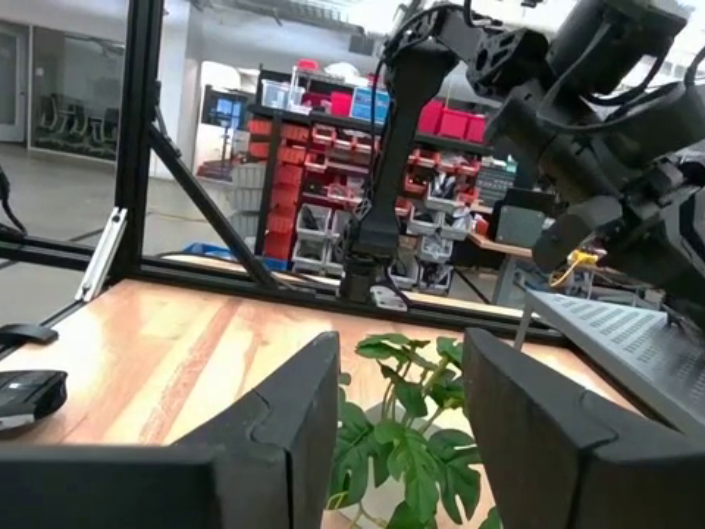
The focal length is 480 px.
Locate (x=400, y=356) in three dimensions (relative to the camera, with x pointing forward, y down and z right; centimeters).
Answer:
(33.6, 6.5, 3.4)

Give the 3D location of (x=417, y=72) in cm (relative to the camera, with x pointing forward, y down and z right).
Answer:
(62.7, -25.1, 8.6)

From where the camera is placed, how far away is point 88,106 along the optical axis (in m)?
4.532

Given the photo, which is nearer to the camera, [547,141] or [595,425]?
[595,425]

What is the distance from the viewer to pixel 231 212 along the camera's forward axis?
270.9cm

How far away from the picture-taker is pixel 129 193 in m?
0.683

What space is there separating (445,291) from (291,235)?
0.861m

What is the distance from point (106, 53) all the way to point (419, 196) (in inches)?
151.41

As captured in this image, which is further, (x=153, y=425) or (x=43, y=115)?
(x=43, y=115)

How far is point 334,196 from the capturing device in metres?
2.433

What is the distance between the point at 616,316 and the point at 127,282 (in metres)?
0.636

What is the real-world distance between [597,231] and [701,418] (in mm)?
116

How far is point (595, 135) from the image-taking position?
1.107 ft

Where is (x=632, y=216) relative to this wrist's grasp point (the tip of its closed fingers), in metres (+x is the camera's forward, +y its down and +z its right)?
(0.210, -0.051, 0.177)

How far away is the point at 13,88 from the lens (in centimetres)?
443.2

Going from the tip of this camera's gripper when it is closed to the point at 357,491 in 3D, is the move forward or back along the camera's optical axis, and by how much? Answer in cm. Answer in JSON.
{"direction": "forward", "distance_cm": 15.9}

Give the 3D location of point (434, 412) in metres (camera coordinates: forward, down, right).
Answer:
(0.333, 0.103, 0.057)

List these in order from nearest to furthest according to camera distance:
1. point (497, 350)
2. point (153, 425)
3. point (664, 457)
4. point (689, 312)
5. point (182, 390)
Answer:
point (664, 457), point (497, 350), point (689, 312), point (153, 425), point (182, 390)

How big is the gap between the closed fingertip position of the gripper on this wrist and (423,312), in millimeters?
672

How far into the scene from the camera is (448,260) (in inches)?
90.21

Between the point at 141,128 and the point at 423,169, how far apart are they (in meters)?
1.690

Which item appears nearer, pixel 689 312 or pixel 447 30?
pixel 689 312

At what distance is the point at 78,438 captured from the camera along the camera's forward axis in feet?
1.210

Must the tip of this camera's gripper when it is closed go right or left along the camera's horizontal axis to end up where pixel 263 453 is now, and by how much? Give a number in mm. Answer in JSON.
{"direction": "left", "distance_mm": 20}

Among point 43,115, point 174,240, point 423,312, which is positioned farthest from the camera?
point 43,115

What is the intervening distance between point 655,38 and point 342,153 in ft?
6.933

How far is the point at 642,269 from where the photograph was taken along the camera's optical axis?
333 mm
